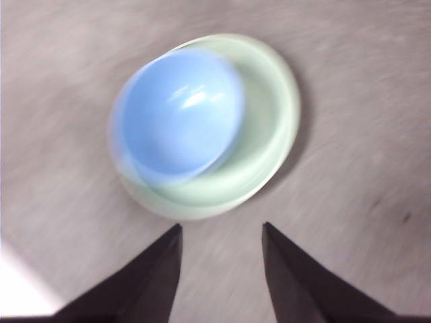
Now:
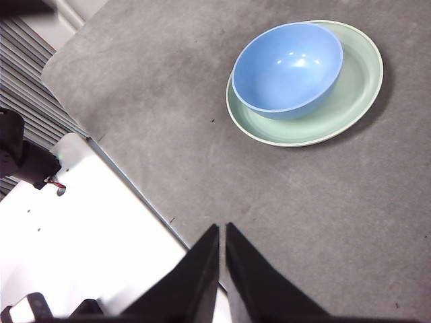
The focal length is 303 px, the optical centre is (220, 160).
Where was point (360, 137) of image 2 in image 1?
[287, 184]
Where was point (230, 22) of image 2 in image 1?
[114, 44]
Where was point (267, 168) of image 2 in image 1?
[187, 239]
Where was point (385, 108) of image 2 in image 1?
[309, 141]
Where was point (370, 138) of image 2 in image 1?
[298, 184]
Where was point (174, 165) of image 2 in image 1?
[77, 250]
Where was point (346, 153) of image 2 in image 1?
[274, 207]
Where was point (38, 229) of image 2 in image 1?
out of view
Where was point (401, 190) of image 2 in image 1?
[344, 251]
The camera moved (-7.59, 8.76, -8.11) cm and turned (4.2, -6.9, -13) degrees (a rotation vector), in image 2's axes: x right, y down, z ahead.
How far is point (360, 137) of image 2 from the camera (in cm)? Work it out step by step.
In image 1: (287, 184)
Lens distortion: small
Without the rotation = (287, 184) rotated by (-4.2, 6.9, 13) degrees = (317, 227)
Disparity in y = 227 - 137 = 90 px
Pixels from centre = 227 - 160 = 67 px
Depth = (focal length × move down - pixels from centre × move ahead) / disparity = (303 × 8.76 - 67 × (-8.11)) / 90 = (2654.28 - (-543.37)) / 90 = 3197.65 / 90 = 35.5 cm
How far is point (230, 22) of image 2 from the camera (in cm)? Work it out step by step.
In image 1: (114, 44)
Lens distortion: small
Without the rotation = (114, 44) rotated by (-4.2, 6.9, 13) degrees = (180, 56)
Disparity in x = 180 - 230 = -50 px
Pixels from centre = 180 - 220 = -40 px
Depth = (focal length × move right - pixels from centre × move ahead) / disparity = (303 × (-7.59) - (-40) × (-8.11)) / (-50) = (-2299.77 - 324.4) / (-50) = -2624.17 / (-50) = 52.5 cm
